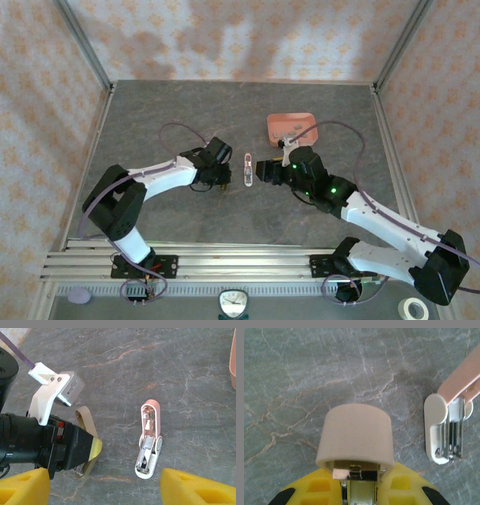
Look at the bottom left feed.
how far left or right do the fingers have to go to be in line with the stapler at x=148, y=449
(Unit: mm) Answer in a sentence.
It's 63 mm to the right.
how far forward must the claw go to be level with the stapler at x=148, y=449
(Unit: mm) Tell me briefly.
Around 147 mm to go.
